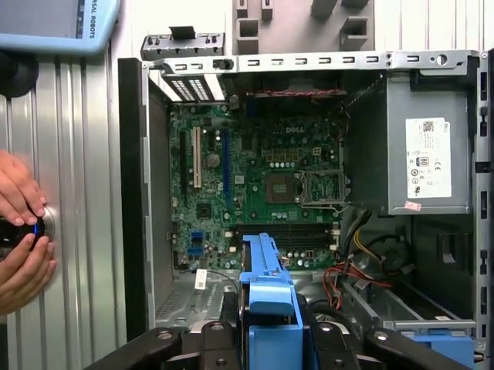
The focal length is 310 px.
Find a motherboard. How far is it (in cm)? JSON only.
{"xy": [255, 175], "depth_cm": 44.1}
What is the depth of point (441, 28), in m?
0.449
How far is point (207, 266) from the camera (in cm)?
44.7
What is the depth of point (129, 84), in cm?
28.7
